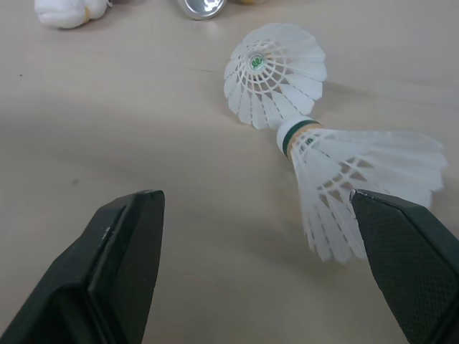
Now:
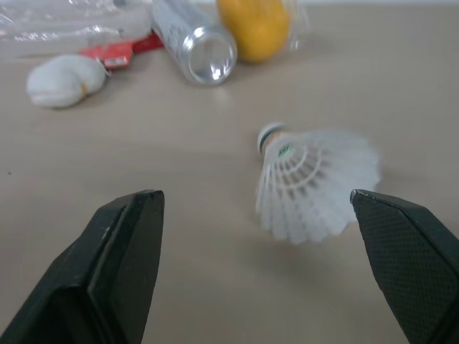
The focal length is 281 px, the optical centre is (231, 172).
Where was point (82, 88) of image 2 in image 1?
[85, 10]
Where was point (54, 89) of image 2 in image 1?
[59, 8]
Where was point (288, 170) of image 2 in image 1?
[261, 77]
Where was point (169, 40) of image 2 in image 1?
out of view
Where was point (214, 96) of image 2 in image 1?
[207, 27]
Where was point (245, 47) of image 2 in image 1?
out of view
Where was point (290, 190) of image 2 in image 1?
[261, 93]
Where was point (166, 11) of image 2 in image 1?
out of view
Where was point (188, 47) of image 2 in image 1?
out of view
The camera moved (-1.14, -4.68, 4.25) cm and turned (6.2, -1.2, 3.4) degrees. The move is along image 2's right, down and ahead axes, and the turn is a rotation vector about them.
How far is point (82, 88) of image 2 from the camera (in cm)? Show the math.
Match in image 1: (85, 10)
Lens distortion: small
With the camera's turn undone = (85, 10) rotated by (-6.2, 1.2, -3.4) degrees = (92, 58)
Parallax in y = 58 − 88 = -30 px
Pixels from centre = 58 − 172 = -114 px
Depth = (focal length × move down − pixels from centre × move ahead) / parallax = (281 × (-4.68) − (-114) × 4.25) / (-30) = (-1315.08 − (-484.5)) / (-30) = -830.58 / (-30) = 27.7 cm
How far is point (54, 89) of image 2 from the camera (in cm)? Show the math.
Match in image 1: (59, 8)
Lens distortion: small
With the camera's turn undone = (59, 8) rotated by (-6.2, 1.2, -3.4) degrees = (68, 58)
Parallax in y = 58 − 89 = -31 px
Pixels from centre = 58 − 172 = -114 px
Depth = (focal length × move down − pixels from centre × move ahead) / parallax = (281 × (-4.68) − (-114) × 4.25) / (-31) = (-1315.08 − (-484.5)) / (-31) = -830.58 / (-31) = 26.8 cm
